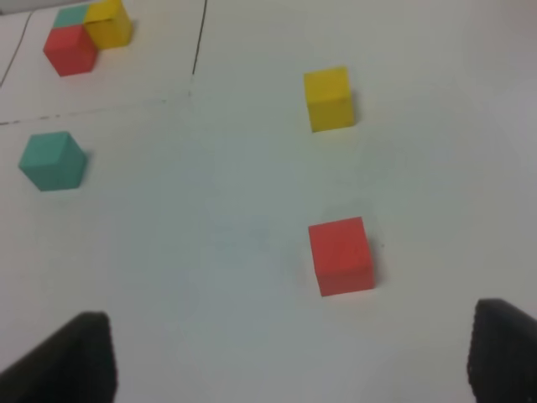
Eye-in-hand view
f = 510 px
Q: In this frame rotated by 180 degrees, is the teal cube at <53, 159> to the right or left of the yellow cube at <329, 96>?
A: right
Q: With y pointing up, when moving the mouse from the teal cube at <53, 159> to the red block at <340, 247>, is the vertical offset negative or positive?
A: negative
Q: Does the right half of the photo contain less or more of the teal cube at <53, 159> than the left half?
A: less
